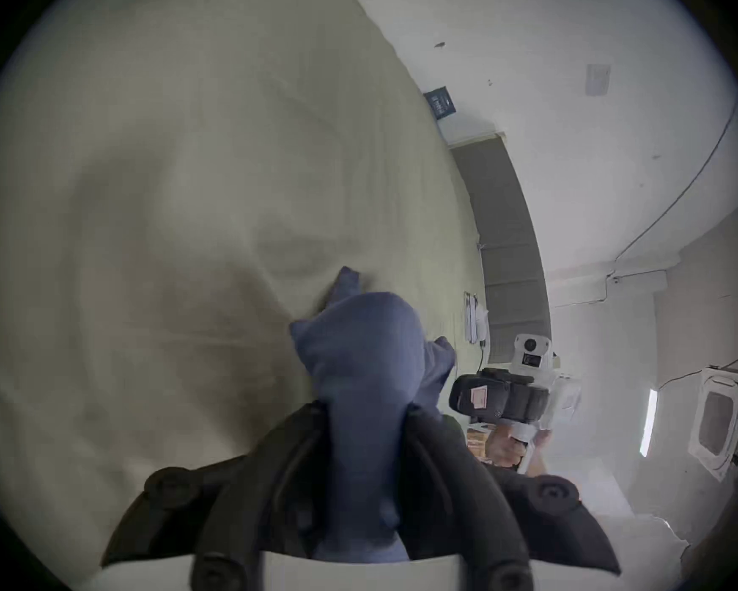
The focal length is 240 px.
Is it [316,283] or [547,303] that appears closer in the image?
[316,283]

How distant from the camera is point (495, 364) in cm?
86.6

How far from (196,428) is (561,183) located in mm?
2248

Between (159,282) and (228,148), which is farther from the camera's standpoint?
(228,148)

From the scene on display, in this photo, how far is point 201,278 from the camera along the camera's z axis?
83mm

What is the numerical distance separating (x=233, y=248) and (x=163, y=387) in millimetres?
67

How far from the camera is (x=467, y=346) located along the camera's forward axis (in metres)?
0.648

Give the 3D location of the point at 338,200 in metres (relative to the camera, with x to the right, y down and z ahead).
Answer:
(-0.022, -0.072, 0.171)

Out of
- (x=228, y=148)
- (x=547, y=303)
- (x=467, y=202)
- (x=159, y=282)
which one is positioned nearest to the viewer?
(x=159, y=282)

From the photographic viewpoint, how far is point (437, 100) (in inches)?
34.72

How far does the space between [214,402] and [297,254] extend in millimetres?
89

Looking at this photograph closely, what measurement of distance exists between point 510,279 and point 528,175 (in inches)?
43.41

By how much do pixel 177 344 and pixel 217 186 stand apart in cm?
7.1

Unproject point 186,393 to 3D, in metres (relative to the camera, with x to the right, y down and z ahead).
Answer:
(-0.072, 0.039, 0.071)

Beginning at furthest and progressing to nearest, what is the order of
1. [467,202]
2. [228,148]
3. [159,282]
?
[467,202] → [228,148] → [159,282]

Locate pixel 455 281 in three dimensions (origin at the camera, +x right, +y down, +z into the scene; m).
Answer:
(0.209, -0.034, 0.557)

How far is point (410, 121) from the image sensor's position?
0.425 metres

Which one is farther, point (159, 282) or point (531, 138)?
point (531, 138)

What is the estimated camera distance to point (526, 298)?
0.845 meters

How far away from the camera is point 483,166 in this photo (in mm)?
1009

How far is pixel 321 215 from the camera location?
15.2 centimetres

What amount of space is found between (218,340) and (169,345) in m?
0.022

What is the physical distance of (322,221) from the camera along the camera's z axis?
5.99 inches
